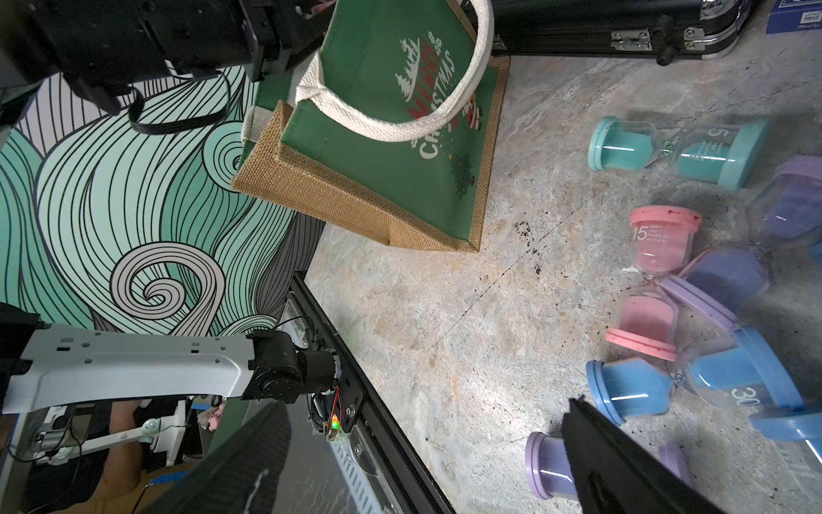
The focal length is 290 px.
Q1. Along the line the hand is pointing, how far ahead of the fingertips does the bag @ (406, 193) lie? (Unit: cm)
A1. 22.3

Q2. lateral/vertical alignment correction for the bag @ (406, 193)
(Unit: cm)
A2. left by 1.3, then up by 0.9

